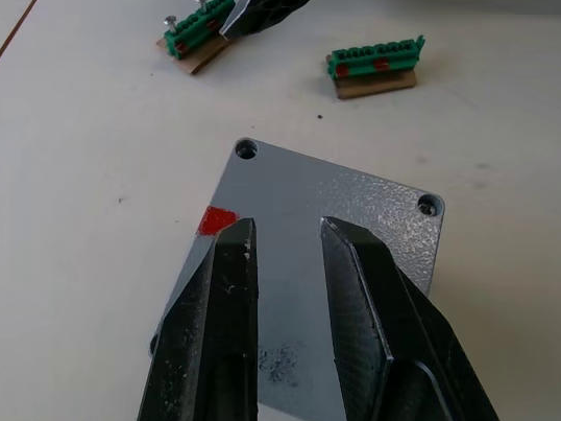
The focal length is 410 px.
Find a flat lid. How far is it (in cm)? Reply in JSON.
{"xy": [333, 184], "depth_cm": 13.5}
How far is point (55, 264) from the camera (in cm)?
18.1
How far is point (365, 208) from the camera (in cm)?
13.1
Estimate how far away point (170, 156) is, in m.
0.206
